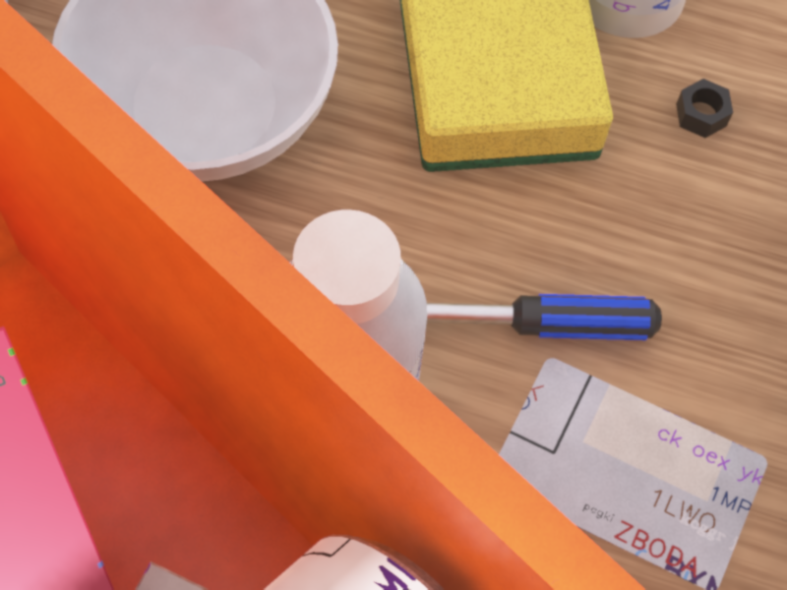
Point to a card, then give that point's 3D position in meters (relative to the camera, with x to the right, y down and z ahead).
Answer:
(635, 472), at (0.085, 0.062, 0.458)

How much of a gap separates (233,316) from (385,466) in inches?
2.04

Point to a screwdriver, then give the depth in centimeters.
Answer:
[561,316], 46.9 centimeters

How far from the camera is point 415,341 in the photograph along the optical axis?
1.277ft

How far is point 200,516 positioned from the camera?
0.444 meters

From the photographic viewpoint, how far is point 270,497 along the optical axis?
43.9 centimetres

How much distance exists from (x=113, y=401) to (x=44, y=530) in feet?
0.442

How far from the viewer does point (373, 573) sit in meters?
0.307

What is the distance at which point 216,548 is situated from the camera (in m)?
0.439

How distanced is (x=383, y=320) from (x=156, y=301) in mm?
64

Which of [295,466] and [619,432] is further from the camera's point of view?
[619,432]

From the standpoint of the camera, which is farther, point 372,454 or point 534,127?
point 534,127

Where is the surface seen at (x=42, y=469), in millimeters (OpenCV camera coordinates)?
(-89, 44, 331)

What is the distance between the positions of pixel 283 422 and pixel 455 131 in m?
0.175

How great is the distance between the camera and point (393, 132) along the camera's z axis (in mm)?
519

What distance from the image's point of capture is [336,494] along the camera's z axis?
1.182ft

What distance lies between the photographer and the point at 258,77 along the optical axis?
523 millimetres

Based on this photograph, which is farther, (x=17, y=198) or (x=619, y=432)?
(x=619, y=432)

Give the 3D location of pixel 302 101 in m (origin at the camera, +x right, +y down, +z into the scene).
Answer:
(-0.035, -0.075, 0.505)
